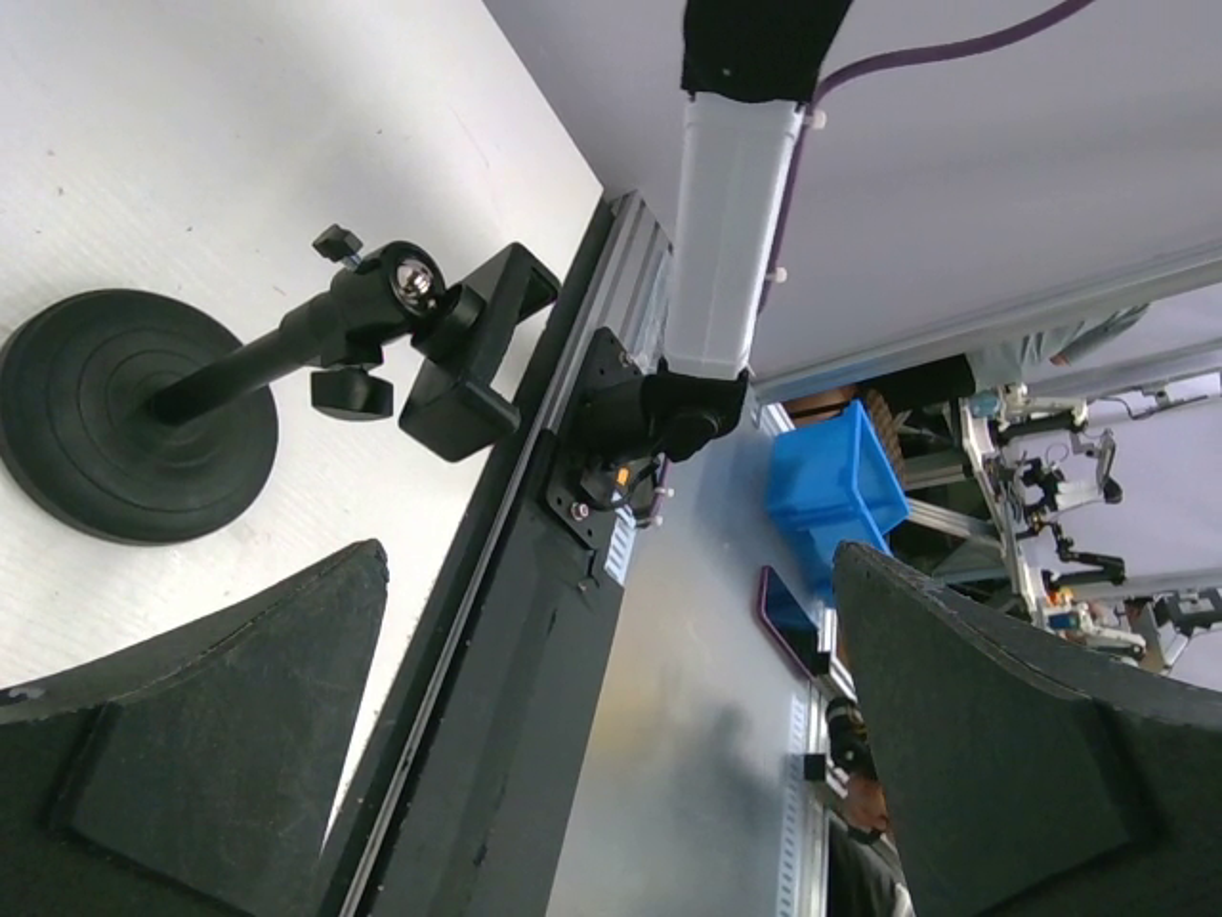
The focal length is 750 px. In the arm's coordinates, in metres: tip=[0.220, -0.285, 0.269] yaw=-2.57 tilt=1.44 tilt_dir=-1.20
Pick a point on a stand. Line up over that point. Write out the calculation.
Stand: at (138, 411)
Going straight down, the gripper lands at: (42, 677)
Offset right in the picture: about -0.004 m
Offset up in the picture: about 0.104 m
Picture right, in the arm's axes = (cos(yaw), sin(yaw)) = (cos(-2.57), sin(-2.57)) = (-0.841, -0.541)
Picture up, in the arm's axes = (-sin(yaw), cos(yaw)) = (0.541, -0.841)
Move = offset right * picture right + offset up * picture up = -0.004 * (-0.841, -0.541) + 0.104 * (0.541, -0.841) = (0.060, -0.085) m
Goal = tip + move = (0.220, -0.285) + (0.060, -0.085) = (0.280, -0.370) m
Length of the move = sqrt(0.060^2 + (-0.085)^2) = 0.104 m
Lined up before the move (within 0.02 m)? 0.104 >= 0.02, so no
